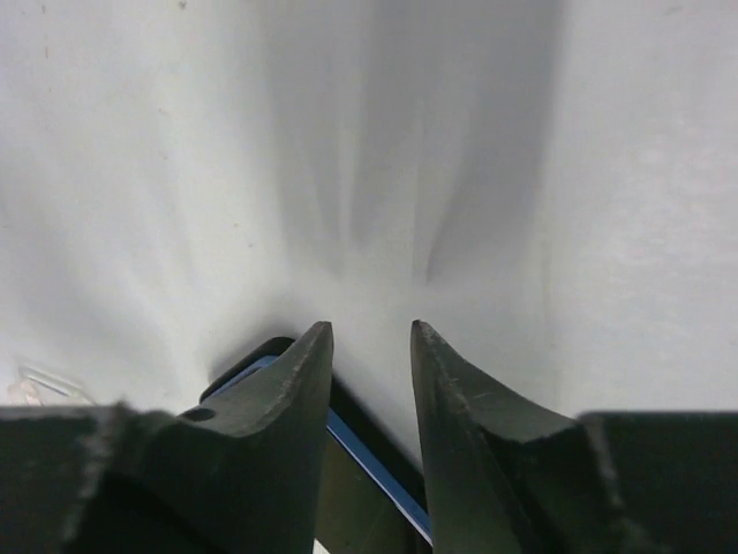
By my estimate, the spot at [25, 309] is 0.268 m from the camera.
The picture puts the spot at [660, 55] at a depth of 0.105 m.
Depth comparison of the spot at [310, 264] and the spot at [415, 217]: the farther is the spot at [310, 264].
The camera is separated from the spot at [384, 532] by 0.210 m.
The spot at [415, 217] lies at a distance from the spot at [664, 291] of about 0.076 m.
